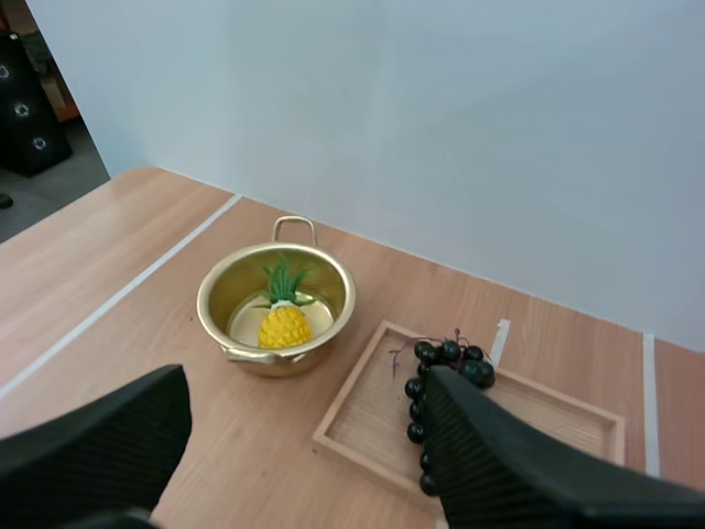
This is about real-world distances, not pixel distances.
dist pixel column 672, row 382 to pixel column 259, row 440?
453 millimeters

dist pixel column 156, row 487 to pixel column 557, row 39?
434 millimeters

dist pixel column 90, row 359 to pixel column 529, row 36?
554 millimeters

